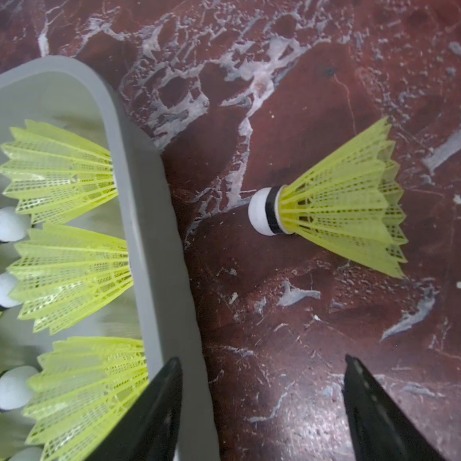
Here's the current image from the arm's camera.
Question: Is the robot's tool lined up with the neon yellow-green plastic shuttlecock located at (72, 267), allowing 2 in of error?
Answer: No.

Question: how much further forward from the fingertips to the neon yellow-green plastic shuttlecock located at (72, 267)
Report lengths in inches.
Answer: Approx. 2.4 in.

